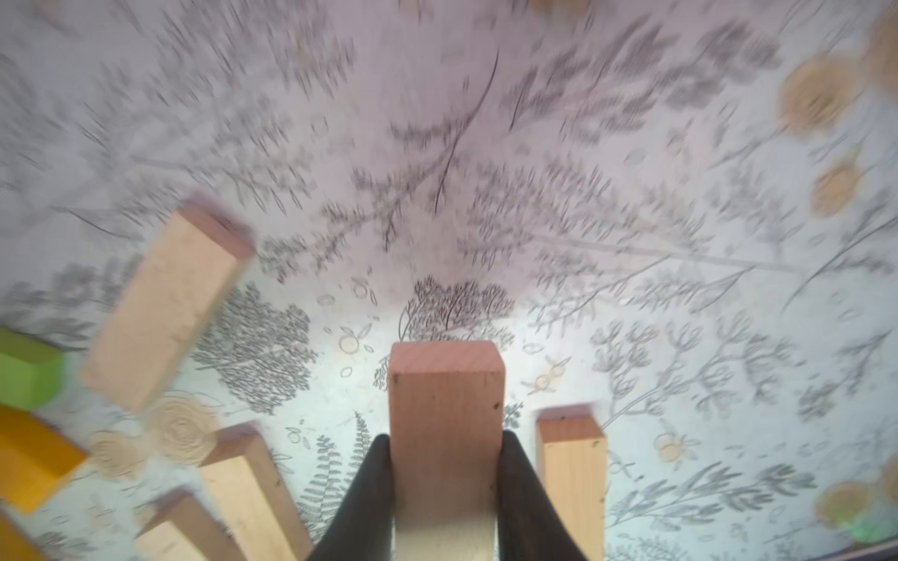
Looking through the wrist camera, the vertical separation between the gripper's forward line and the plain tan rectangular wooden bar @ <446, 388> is 3 cm up.
